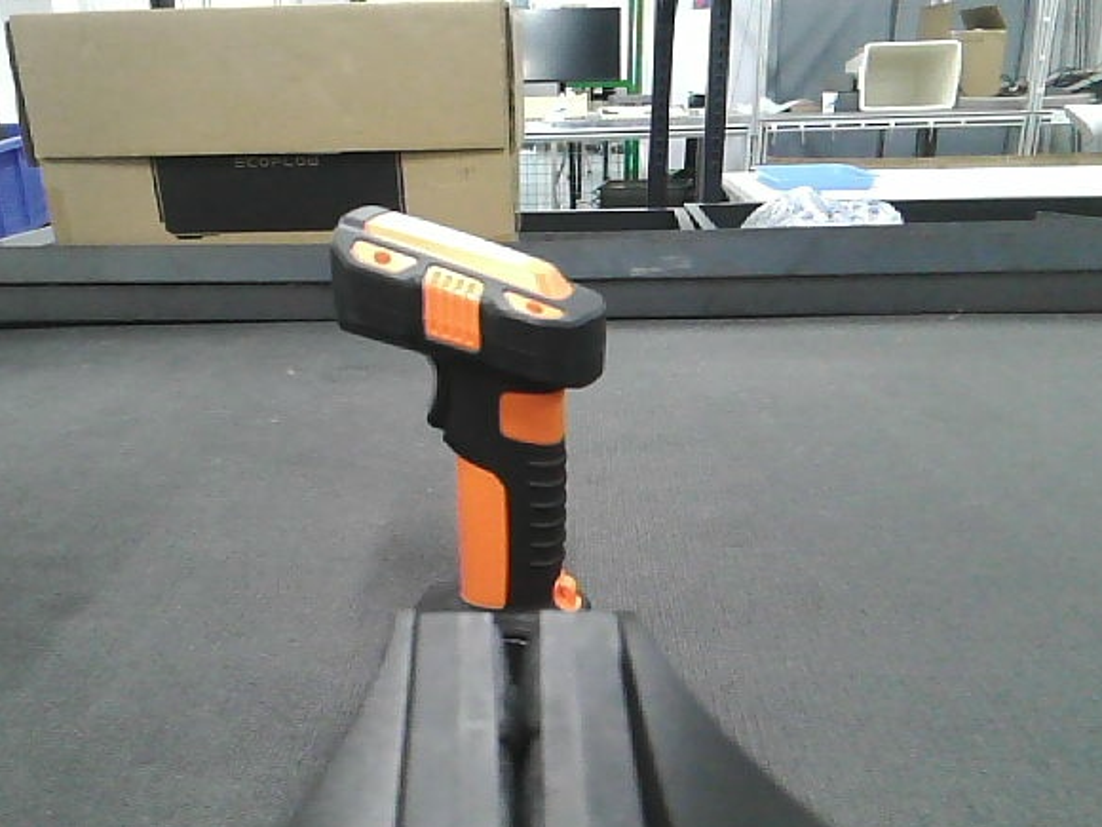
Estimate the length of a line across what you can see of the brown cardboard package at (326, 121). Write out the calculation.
True size ≈ 47.7 cm
Endpoints: (26, 125), (515, 119)
Apparent size = √((515 − 26)² + (125 − 119)²) = 489 px
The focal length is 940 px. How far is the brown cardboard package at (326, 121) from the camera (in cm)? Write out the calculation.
Depth = focal length × true size / apparent size = 940 × 47.7 / 489 = 91.7 cm
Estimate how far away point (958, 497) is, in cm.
53.1
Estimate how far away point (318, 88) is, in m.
0.913
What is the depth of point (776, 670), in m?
0.391
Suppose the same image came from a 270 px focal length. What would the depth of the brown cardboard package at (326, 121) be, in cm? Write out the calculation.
Depth = focal length × true size / apparent size = 270 × 47.7 / 489 = 26.3 cm
